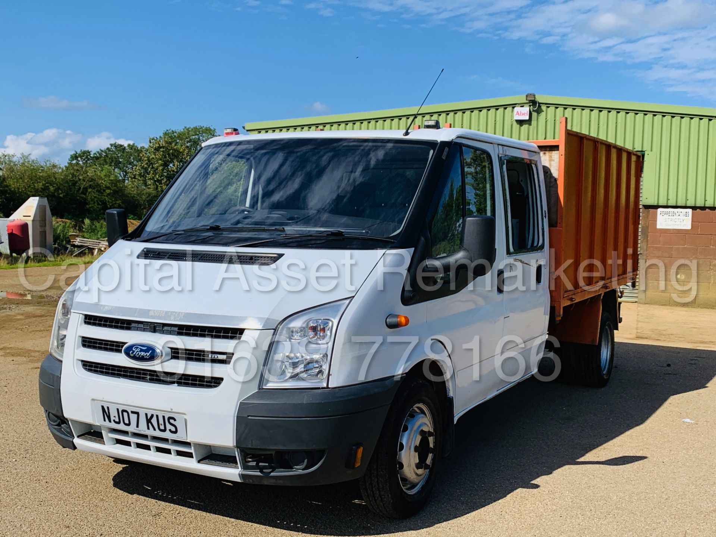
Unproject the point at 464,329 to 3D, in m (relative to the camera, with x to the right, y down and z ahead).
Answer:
(0.66, 0.38, 4.49)

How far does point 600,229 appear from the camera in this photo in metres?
7.32

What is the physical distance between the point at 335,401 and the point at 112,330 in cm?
123

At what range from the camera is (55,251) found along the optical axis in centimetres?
2503

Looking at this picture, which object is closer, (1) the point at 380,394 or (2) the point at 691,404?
(1) the point at 380,394

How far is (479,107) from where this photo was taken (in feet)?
54.2

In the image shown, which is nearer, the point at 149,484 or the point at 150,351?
the point at 150,351

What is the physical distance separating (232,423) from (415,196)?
1.68 m

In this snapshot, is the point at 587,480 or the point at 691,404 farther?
the point at 691,404

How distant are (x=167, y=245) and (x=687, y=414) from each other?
5060 millimetres

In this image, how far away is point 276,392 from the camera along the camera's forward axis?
3463 mm

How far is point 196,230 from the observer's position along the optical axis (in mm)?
4445

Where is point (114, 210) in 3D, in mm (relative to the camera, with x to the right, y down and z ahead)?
(-1660, -398, 4891)

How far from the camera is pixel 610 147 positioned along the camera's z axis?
751 centimetres

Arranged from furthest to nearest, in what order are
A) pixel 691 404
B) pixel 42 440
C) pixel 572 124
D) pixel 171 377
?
pixel 572 124, pixel 691 404, pixel 42 440, pixel 171 377

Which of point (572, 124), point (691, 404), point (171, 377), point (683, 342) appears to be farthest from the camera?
point (572, 124)

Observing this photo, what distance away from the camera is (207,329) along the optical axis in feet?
11.6

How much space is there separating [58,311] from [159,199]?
113 cm

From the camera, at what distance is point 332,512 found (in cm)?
412

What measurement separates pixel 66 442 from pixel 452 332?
2277 mm

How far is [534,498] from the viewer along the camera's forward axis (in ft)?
14.5

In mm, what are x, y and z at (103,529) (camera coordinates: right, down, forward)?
(-1347, 1382, 3799)

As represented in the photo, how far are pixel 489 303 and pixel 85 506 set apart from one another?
9.11 ft
